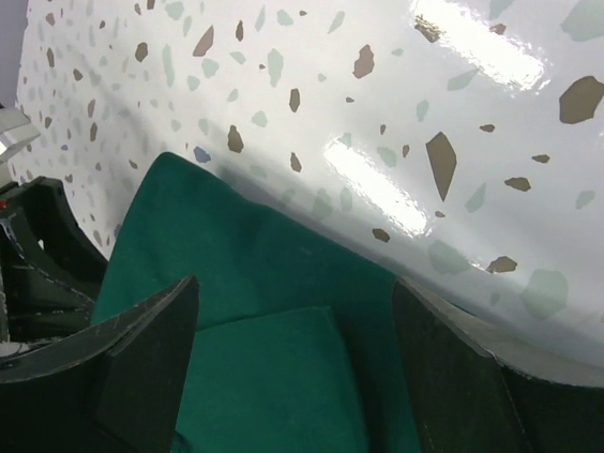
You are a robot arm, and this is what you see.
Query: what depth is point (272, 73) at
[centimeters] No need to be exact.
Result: 27cm.
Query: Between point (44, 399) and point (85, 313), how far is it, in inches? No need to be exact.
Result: 11in.
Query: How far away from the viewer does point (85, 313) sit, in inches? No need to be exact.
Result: 12in.
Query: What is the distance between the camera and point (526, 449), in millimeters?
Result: 62mm.
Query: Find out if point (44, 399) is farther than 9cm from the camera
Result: No.
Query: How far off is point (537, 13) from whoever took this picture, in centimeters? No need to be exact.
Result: 18cm.
